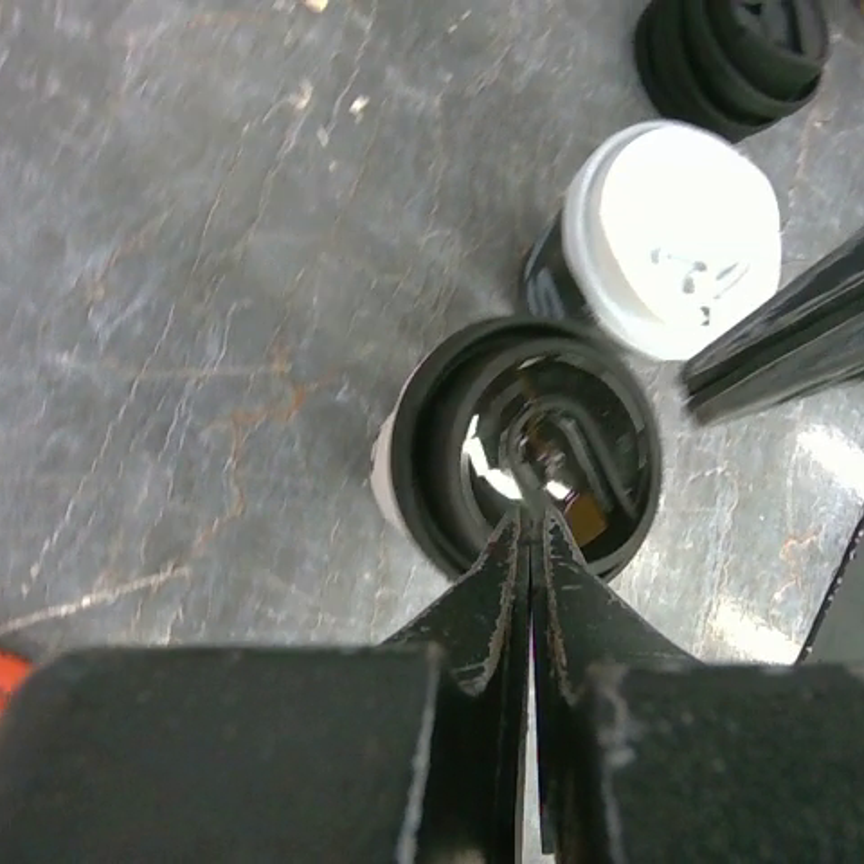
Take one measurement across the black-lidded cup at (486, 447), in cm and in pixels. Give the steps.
Actual span ≈ 8.7 cm
Edge pixels: (384, 447), (661, 447)
Apparent span = 661 − 384 = 277 px
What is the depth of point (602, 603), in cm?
9.4
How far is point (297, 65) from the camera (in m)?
0.303
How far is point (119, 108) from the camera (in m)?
0.274
